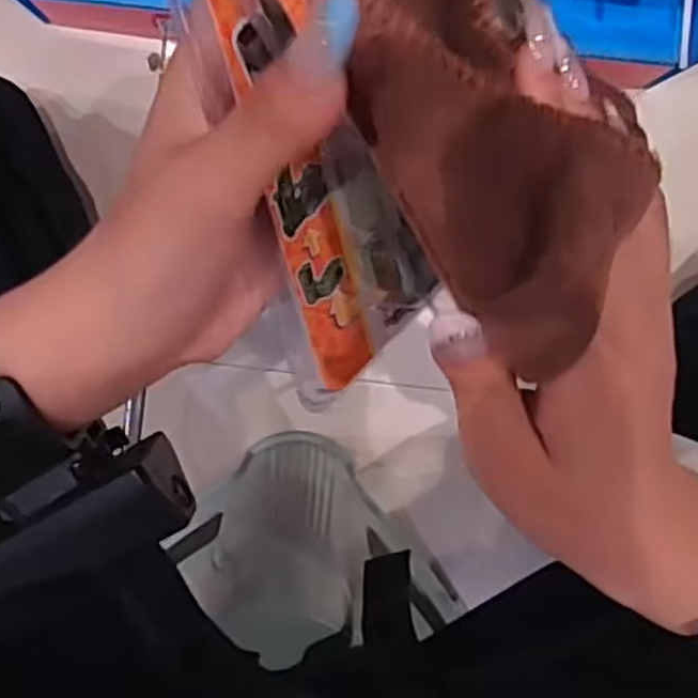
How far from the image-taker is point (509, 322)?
0.637 feet

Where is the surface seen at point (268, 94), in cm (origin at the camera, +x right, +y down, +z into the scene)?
(-1.7, -5.4, 16.5)

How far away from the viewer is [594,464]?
220 mm

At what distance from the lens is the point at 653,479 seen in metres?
0.241

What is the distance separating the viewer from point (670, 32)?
649 millimetres

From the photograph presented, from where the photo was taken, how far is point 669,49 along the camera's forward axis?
25.70 inches

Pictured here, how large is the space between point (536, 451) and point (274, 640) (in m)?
0.327

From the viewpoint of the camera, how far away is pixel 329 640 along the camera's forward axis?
468 mm

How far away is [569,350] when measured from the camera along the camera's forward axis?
202mm

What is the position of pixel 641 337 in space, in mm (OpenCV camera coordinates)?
(83, -4, 226)

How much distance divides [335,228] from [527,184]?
69mm

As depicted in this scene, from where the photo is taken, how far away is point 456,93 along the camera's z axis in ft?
0.635

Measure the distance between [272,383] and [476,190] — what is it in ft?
1.775

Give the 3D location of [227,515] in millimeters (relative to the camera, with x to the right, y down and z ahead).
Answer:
(-93, 126, 607)

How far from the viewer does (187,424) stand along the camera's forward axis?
2.374ft
